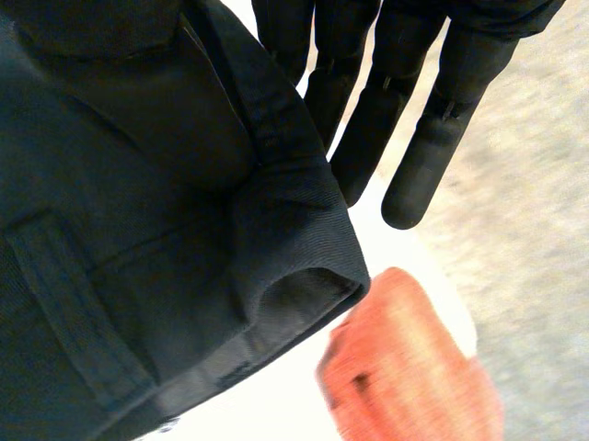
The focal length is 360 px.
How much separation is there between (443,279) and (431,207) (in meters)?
0.133

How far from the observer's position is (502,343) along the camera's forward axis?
24.79 inches

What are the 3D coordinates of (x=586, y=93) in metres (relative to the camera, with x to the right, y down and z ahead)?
(0.405, -0.171, 0.493)

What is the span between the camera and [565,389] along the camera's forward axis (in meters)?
0.601

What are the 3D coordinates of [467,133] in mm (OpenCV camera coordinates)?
(280, -134, 574)

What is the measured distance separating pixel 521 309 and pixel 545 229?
0.143 metres

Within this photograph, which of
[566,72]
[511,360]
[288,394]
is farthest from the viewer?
[511,360]

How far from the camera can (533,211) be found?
558 millimetres

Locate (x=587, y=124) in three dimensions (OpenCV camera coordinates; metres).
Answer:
(0.414, -0.130, 0.501)

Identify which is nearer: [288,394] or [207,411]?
[207,411]

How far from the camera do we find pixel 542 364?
0.608 m

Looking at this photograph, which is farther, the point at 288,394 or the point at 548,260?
the point at 548,260

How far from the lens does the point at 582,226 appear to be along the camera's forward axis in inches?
21.02

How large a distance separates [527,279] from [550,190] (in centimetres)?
14.9

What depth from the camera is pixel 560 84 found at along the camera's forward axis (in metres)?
0.504

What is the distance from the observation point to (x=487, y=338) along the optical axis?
64.1 centimetres

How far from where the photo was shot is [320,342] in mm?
307

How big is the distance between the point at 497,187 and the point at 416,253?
163 mm

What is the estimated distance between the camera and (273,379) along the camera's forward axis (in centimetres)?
25.4

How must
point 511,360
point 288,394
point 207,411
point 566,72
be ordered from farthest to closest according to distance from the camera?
point 511,360 → point 566,72 → point 288,394 → point 207,411

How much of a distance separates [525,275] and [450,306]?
0.129 meters

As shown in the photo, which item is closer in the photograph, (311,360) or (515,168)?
(311,360)

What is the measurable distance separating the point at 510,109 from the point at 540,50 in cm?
8.4
